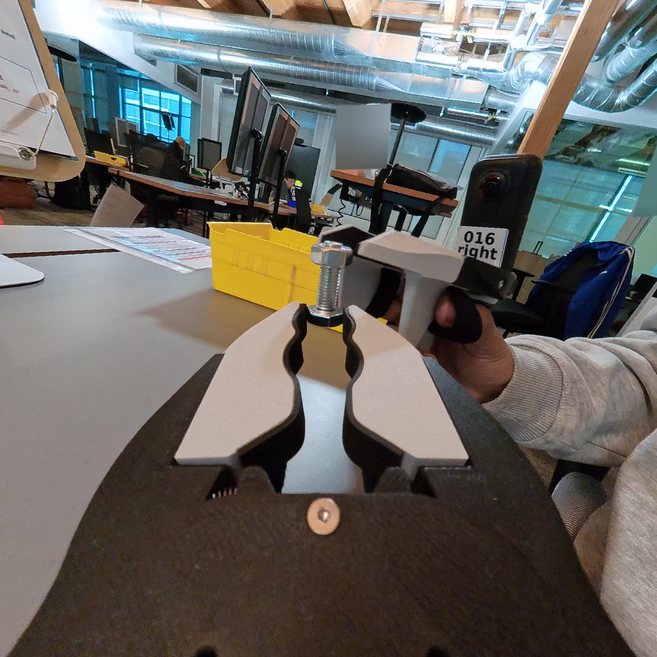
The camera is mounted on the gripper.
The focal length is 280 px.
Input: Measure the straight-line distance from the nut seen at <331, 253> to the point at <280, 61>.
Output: 20.6 feet
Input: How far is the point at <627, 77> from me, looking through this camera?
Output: 8.8 feet
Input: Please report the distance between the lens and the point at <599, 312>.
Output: 5.5 feet
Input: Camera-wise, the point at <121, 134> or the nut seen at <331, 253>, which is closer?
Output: the nut seen at <331, 253>
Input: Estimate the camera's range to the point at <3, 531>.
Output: 0.4 feet
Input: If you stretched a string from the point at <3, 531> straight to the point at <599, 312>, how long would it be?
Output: 7.8 feet
